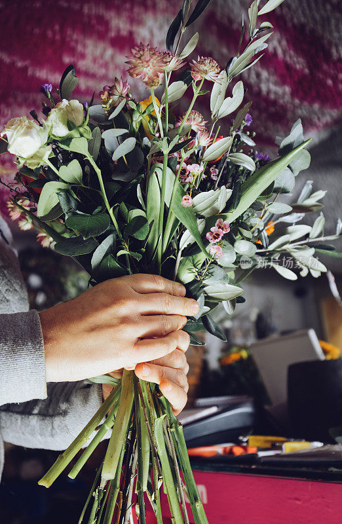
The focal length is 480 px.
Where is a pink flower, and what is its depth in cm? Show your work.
Pixel: (147, 65)
Endpoints: (135, 45), (158, 84)
Apparent size = √((158 - 135)² + (84 - 45)²) = 45 px
True size ≈ 4.2 cm
Depth = focal length × true size / apparent size = 480 × 4.2 / 45 = 44.8 cm
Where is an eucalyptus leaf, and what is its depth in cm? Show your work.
Pixel: (88, 224)
Endpoints: (65, 224), (109, 224)
Apparent size = 109 - 65 = 44 px
True size ≈ 4.2 cm
Depth = focal length × true size / apparent size = 480 × 4.2 / 44 = 45.8 cm
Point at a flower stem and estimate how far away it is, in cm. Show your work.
Pixel: (78, 441)
Endpoints: (43, 485), (119, 385)
Apparent size = √((119 - 43)² + (485 - 385)²) = 126 px
True size ≈ 12.3 cm
Depth = focal length × true size / apparent size = 480 × 12.3 / 126 = 46.9 cm
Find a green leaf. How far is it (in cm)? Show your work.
Pixel: (257, 185)
Endpoints: (209, 228), (308, 139)
Apparent size = √((308 - 209)² + (228 - 139)²) = 133 px
True size ≈ 13.6 cm
Depth = focal length × true size / apparent size = 480 × 13.6 / 133 = 49.1 cm
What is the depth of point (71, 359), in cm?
44.7
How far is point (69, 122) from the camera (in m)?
0.443
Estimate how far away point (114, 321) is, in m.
0.456
